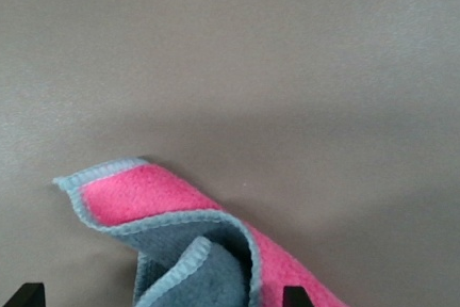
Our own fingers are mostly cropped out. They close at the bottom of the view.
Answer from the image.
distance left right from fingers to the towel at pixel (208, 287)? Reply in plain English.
1.6 cm to the right.
